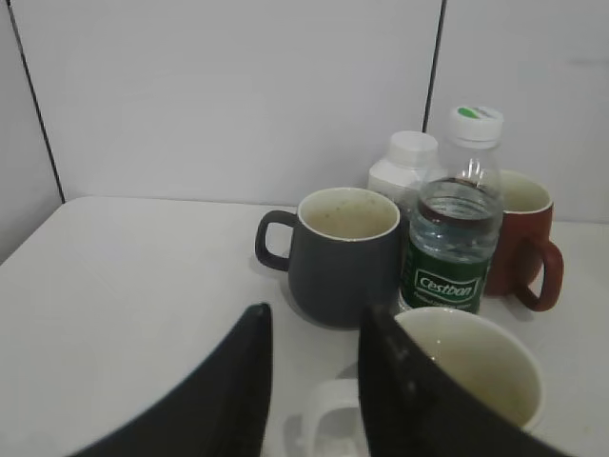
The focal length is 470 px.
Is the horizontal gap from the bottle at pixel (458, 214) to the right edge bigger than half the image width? no
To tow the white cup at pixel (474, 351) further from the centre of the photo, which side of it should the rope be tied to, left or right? right
